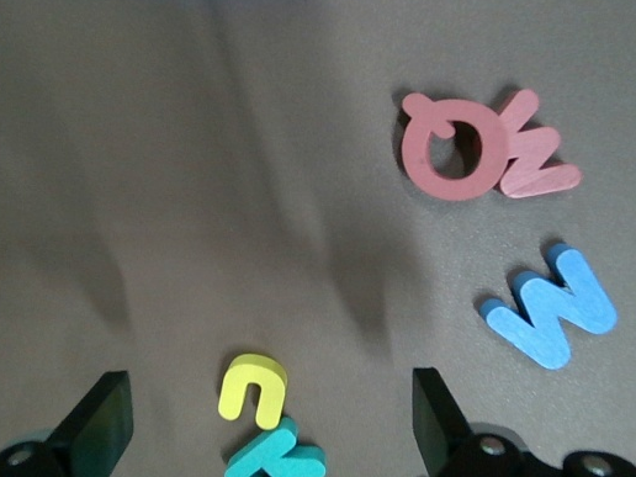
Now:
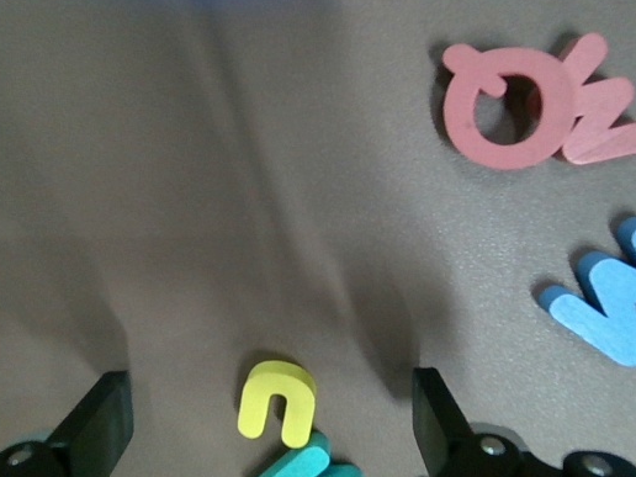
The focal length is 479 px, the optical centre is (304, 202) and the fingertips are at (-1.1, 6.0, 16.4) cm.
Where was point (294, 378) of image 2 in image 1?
[269, 370]
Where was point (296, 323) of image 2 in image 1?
[273, 322]
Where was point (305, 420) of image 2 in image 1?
[276, 406]
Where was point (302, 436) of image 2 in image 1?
[273, 420]
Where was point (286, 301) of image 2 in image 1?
[267, 301]
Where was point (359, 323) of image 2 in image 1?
[327, 325]
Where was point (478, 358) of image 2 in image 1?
[427, 358]
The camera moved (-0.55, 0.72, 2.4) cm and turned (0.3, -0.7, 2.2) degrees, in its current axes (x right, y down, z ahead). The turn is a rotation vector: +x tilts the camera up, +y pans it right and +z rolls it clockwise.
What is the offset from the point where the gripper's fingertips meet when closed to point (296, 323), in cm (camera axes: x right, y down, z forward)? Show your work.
In image 1: (273, 322)
Lens distortion: small, but the point shifts too little to triangulate reliably
Estimated depth ≈ 15.1 cm
Right of the camera = (x - centre x) * depth / focal length = (296 - 304) * 15.1 / 479 = -0.3 cm
Down from the camera = (y - centre y) * depth / focal length = (323 - 202) * 15.1 / 479 = 3.8 cm
Offset = (right, down, depth) - fingertips = (-0.3, 3.8, 15.1) - (-1.1, 6.0, 16.4) = (0.8, -2.2, -1.3) cm
Is that point where the fingertips would close? no
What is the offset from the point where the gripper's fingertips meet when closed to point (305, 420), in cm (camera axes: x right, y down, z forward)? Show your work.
In image 1: (276, 406)
Lens distortion: small
With the camera's turn undone = (276, 406) rotated by (-0.3, 0.7, -2.2) degrees = (290, 410)
Shift in x = 290 - 305 = -15 px
Pixels from centre = 290 - 304 = -14 px
Depth = (focal length * move right - pixels from centre * move ahead) / shift = (479 * (-0.55) - (-14) * 2.4) / (-15) = (-263.45 - (-33.6)) / (-15) = -229.85 / (-15) = 15.3 cm
Right of the camera = (x - centre x) * depth / focal length = (305 - 304) * 15.3 / 479 = 0.0 cm
Down from the camera = (y - centre y) * depth / focal length = (420 - 202) * 15.3 / 479 = 7.0 cm
Offset = (right, down, depth) - fingertips = (0.0, 7.0, 15.3) - (-1.1, 6.0, 16.4) = (1.1, 1.0, -1.1) cm
Is that point where the fingertips would close? yes
